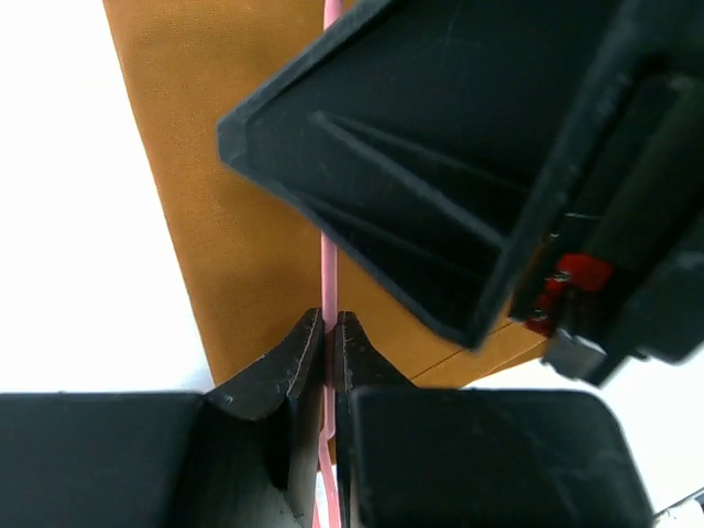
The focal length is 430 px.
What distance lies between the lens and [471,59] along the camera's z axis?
66 millimetres

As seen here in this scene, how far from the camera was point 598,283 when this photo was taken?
0.066 meters

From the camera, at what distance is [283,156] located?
0.321 ft

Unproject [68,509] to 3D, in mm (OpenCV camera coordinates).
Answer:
(-19, 16, 29)

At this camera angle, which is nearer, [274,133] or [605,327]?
[605,327]

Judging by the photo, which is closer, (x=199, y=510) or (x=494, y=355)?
(x=199, y=510)

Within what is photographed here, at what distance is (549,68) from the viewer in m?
0.061

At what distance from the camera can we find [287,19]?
0.157 meters

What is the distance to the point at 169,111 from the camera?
148mm

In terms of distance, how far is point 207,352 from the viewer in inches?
6.37

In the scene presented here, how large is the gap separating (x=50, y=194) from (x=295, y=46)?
111 mm

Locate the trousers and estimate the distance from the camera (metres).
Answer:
(231,199), 0.158 metres

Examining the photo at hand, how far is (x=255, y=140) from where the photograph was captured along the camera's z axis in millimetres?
100

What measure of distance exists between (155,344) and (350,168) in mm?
133

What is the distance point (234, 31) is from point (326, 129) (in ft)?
0.303

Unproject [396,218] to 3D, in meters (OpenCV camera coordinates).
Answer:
(0.010, -0.011, 0.087)

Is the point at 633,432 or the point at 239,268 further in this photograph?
the point at 633,432
